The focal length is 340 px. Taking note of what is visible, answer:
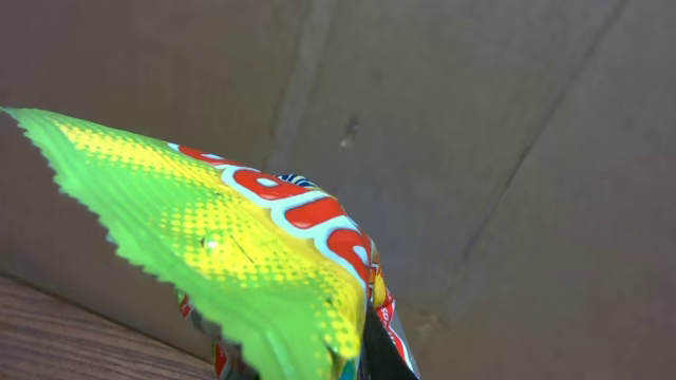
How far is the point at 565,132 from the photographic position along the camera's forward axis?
0.184m

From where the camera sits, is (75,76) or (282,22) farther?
(75,76)

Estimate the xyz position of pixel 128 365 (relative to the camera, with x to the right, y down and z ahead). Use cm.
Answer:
(-16.2, 13.9, 26.6)

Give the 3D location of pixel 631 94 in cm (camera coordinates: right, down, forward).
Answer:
(15.1, -4.8, 17.3)

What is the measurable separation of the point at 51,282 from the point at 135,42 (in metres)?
0.236

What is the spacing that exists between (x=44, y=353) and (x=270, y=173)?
22.4cm

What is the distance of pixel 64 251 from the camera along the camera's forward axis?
28.8 cm

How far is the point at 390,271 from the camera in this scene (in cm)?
23.6

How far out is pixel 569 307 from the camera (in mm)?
221

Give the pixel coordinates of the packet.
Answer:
(233,253)

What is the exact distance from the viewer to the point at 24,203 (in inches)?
10.88

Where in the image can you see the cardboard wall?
(507,137)

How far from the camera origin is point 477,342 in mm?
244

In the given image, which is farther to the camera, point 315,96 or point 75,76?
point 75,76

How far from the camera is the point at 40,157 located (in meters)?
0.256

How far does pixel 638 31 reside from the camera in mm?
163

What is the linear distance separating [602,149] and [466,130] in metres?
0.072

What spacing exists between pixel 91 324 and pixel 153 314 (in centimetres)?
4.9

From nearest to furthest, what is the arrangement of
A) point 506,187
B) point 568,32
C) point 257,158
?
point 568,32, point 506,187, point 257,158
